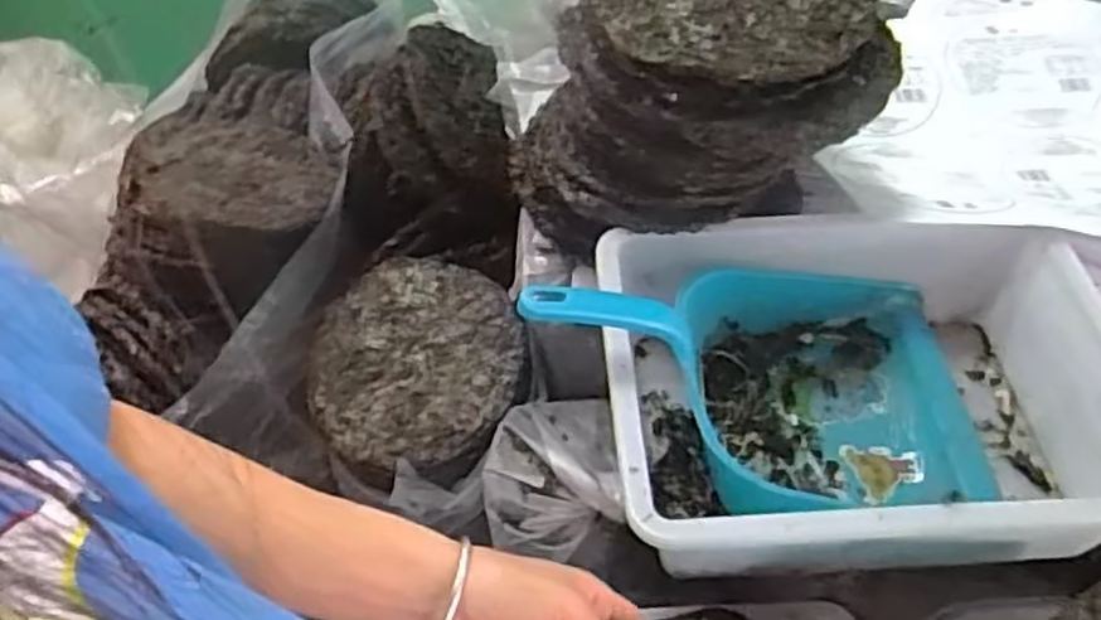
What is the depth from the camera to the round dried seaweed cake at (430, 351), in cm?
83.3
